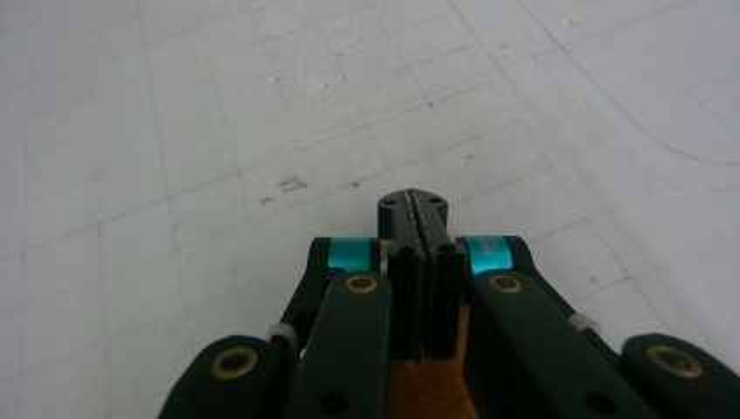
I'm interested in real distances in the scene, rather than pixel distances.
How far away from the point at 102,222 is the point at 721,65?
8.54 inches

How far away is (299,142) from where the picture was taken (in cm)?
13.1

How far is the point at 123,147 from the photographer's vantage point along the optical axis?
0.14 metres

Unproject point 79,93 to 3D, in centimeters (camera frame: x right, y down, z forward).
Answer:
(-11.5, -4.6, 15.0)

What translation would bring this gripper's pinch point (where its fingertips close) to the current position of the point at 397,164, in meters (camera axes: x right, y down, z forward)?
(0.000, -0.021, 0.012)

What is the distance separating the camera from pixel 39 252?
0.12 m

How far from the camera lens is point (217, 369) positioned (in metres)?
0.05

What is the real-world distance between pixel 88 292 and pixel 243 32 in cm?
11.3

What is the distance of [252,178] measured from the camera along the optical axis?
0.412 ft

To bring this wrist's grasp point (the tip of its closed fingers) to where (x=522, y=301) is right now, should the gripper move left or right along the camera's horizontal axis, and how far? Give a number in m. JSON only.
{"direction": "right", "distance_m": 0.016}

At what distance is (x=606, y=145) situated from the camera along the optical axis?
0.397 feet

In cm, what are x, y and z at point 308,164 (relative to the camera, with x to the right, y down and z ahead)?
(-2.0, -1.5, 12.7)

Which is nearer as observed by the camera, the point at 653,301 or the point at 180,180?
the point at 653,301

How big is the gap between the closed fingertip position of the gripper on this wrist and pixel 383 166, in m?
0.02

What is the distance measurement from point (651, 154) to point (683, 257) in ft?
0.11

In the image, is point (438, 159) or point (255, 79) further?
point (255, 79)

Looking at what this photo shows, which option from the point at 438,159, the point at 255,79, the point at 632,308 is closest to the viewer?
the point at 632,308

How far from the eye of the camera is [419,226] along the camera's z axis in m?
0.09

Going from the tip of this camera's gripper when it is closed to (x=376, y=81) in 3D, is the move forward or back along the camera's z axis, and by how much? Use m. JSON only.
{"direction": "forward", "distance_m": 0.028}

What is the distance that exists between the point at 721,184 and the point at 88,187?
0.20 metres

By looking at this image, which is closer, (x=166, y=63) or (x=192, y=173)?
(x=192, y=173)

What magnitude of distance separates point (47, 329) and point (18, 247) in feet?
0.11

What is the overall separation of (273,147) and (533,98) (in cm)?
9.2

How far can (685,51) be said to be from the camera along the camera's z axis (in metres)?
0.14

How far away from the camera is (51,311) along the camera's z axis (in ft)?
0.36

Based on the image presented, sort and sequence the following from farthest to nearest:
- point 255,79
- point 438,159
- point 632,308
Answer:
point 255,79 > point 438,159 > point 632,308

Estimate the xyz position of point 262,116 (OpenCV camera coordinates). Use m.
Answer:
(-0.039, -0.034, 0.137)
